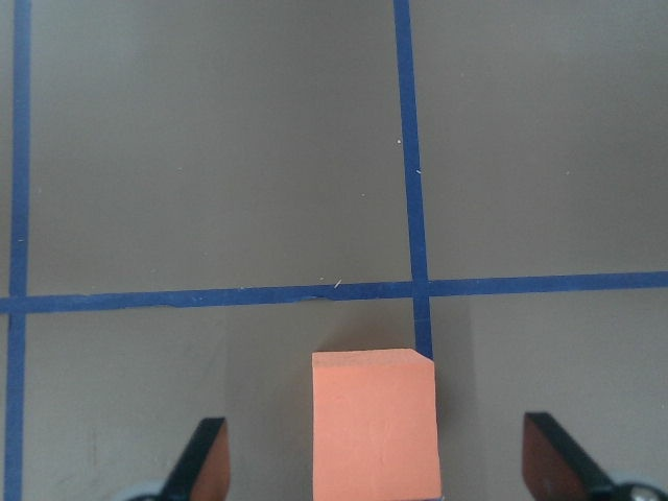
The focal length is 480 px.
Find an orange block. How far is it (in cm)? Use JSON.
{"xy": [374, 396], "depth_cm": 22.4}
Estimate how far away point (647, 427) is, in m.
0.29
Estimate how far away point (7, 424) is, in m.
0.27
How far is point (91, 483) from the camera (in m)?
0.27
